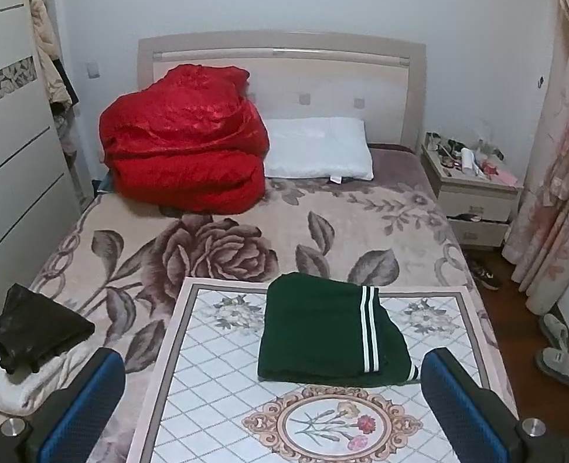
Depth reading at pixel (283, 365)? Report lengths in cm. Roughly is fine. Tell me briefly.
The depth of pixel (283, 365) is 79 centimeters.
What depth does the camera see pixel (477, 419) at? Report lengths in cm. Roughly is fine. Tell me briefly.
The camera sees pixel (477, 419) at a depth of 7 centimeters.
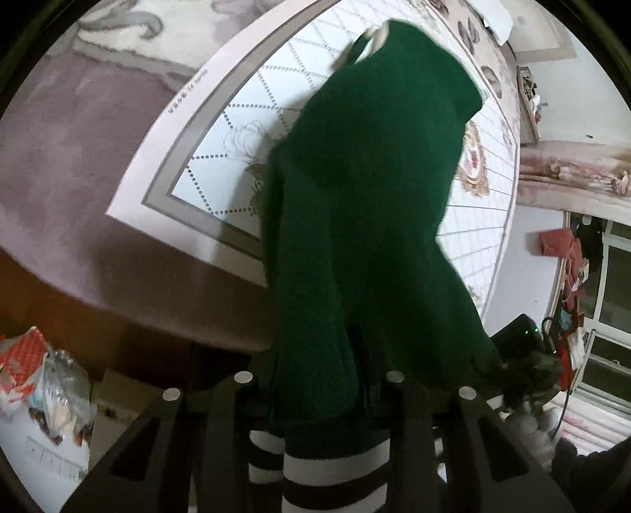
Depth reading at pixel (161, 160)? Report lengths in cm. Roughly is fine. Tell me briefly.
The depth of pixel (161, 160) is 16 centimeters.
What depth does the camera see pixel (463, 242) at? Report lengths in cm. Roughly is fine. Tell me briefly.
The camera sees pixel (463, 242) at a depth of 43 centimeters.
